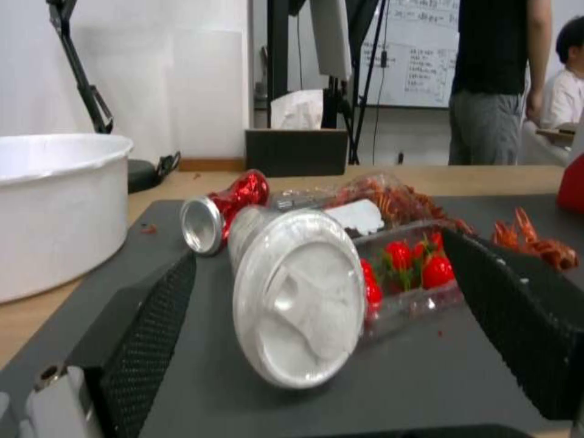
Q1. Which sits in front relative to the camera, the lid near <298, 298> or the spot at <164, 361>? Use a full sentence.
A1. Between the lid near <298, 298> and the spot at <164, 361>, the lens is nearest to the spot at <164, 361>.

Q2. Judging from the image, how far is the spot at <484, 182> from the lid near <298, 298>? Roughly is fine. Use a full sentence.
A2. distance from the spot at <484, 182> to the lid near <298, 298> is roughly 66 cm

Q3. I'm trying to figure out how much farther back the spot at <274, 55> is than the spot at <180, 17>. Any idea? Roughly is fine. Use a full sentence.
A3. The difference in camera distance, the spot at <274, 55> minus the spot at <180, 17>, is 16 cm.

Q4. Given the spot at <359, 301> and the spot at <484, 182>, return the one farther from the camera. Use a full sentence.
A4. Seen from the camera, of the spot at <359, 301> and the spot at <484, 182> the further one is the spot at <484, 182>.

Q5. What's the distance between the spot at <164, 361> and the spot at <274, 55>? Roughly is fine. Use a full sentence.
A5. The 3D distance between the spot at <164, 361> and the spot at <274, 55> comes to 84 cm.

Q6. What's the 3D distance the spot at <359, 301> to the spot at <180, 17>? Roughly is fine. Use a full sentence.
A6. The Euclidean distance from the spot at <359, 301> to the spot at <180, 17> measures 68 cm.

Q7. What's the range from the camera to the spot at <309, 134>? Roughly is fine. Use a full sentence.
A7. Relative to the camera, the spot at <309, 134> sits at a depth of 66 cm.

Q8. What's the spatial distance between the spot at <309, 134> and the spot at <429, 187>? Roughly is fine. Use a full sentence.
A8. Taking depth into account, the spot at <309, 134> and the spot at <429, 187> are 27 cm apart.

